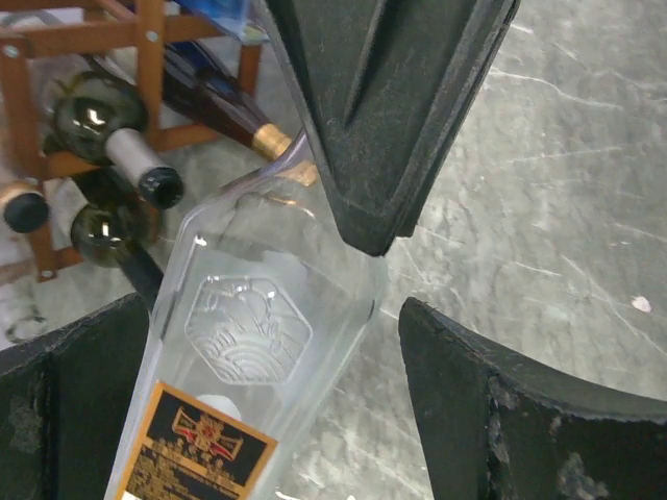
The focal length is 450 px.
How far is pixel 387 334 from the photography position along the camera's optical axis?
14.35 inches

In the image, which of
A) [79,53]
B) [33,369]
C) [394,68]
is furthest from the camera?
[79,53]

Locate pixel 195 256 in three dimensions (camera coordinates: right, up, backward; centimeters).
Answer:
(-4.1, -0.2, -13.0)

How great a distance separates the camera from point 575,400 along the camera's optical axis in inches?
2.79

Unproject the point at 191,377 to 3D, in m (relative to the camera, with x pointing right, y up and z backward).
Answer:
(-0.046, -0.041, -0.140)

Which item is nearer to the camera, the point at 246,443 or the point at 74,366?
the point at 74,366

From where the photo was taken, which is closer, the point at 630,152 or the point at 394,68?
the point at 394,68

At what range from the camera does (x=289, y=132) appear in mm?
462

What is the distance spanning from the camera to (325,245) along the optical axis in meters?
0.132

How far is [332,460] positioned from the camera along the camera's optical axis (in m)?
0.348

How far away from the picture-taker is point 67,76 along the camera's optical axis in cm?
32.5

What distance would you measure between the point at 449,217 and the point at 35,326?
1.108ft

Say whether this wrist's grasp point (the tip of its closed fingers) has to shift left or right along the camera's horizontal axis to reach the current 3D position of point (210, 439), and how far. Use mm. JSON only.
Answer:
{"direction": "left", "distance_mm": 21}

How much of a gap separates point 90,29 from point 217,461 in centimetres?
32.4

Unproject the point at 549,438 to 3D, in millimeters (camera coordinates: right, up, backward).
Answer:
(31, -27, -67)

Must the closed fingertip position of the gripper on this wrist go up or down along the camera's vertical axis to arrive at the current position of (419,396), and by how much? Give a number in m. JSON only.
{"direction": "down", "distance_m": 0.023}

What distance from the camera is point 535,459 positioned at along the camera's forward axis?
0.070 metres

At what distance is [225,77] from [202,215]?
1.030 ft

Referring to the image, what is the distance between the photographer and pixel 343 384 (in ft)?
1.192

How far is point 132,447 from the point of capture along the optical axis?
0.152 m

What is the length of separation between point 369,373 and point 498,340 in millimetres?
99

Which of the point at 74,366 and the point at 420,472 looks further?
the point at 420,472

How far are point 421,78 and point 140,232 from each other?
338 millimetres

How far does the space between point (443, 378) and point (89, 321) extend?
90mm

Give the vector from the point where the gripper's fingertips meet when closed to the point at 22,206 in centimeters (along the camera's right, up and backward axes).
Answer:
(-18.1, 4.7, -12.4)

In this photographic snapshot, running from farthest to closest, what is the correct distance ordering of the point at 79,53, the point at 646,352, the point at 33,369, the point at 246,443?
the point at 79,53 > the point at 646,352 > the point at 246,443 > the point at 33,369

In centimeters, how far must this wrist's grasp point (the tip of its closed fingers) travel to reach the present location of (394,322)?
23.2
